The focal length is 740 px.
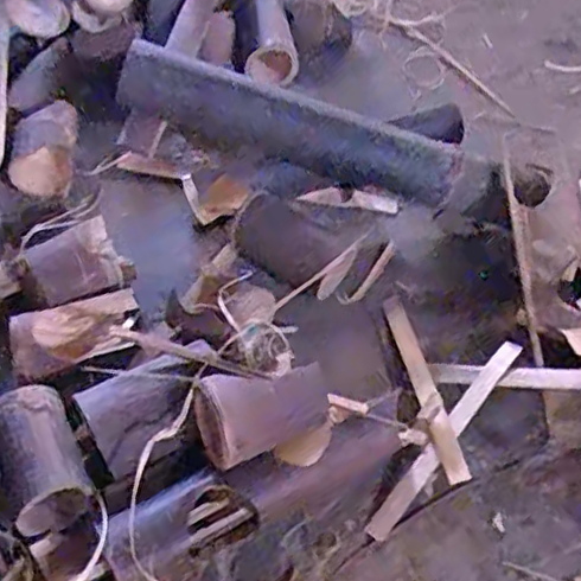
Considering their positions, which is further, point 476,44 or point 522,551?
point 476,44

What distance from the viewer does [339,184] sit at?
87.8 centimetres

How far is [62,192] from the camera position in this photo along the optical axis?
2.913 feet

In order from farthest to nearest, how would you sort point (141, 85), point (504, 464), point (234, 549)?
point (141, 85) → point (504, 464) → point (234, 549)

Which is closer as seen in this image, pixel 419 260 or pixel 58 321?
pixel 58 321

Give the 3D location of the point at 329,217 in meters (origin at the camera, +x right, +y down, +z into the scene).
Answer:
(0.046, -0.086, 0.876)

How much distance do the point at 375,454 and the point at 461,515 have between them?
93 mm

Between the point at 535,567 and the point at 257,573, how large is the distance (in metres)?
0.237

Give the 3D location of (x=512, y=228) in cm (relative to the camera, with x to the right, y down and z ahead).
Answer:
(23.6, -6.6, 78.9)

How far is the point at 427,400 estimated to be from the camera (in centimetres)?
69.5

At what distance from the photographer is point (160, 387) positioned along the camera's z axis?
0.644m

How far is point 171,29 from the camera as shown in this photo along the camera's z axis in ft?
2.947

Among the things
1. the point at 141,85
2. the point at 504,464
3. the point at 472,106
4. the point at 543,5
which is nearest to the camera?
the point at 504,464

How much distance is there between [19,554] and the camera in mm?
611

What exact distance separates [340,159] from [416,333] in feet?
0.732

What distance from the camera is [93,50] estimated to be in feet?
3.140

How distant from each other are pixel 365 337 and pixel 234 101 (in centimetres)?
31.0

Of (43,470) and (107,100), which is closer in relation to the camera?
(43,470)

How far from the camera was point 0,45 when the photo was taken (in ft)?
3.091

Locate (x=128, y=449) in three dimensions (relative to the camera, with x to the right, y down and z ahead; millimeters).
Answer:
(-140, 137, 644)

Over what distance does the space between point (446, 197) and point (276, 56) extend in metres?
0.321

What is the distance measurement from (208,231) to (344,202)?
0.167 meters

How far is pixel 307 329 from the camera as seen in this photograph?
771 mm
